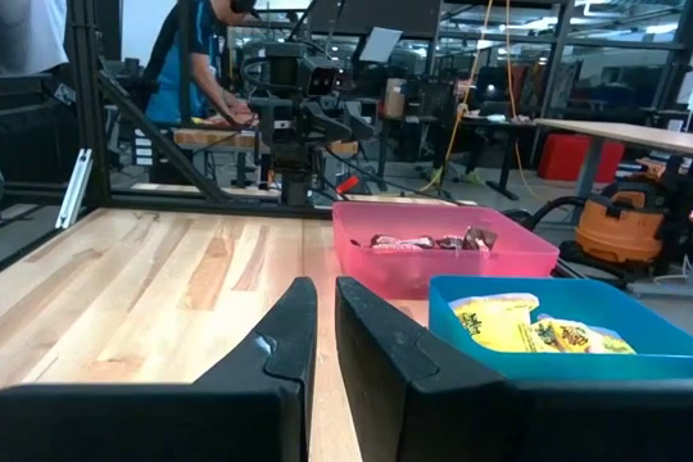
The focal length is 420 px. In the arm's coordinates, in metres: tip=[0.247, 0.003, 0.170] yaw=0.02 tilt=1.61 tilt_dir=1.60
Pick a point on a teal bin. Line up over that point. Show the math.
Teal bin: at (588, 302)
Spot straight below the gripper: below the picture
Error right in the picture ≈ 0.292 m
Error up in the picture ≈ 0.273 m
Picture right, in the arm's axes = (cos(yaw), sin(yaw)) = (cos(0.02), sin(0.02)) = (1.000, 0.020)
Picture up, in the arm's axes = (-sin(yaw), cos(yaw)) = (-0.020, 1.000)
Move = error right * picture right + error up * picture up = 0.292 * (1.000, 0.020) + 0.273 * (-0.020, 1.000) = (0.287, 0.279) m
New position = tip + move = (0.247, 0.003) + (0.287, 0.279) = (0.534, 0.282) m
Distance to move = sqrt(0.287^2 + 0.279^2) = 0.400 m
Lined up before moving (within 0.02 m)? 0.400 >= 0.02, so no
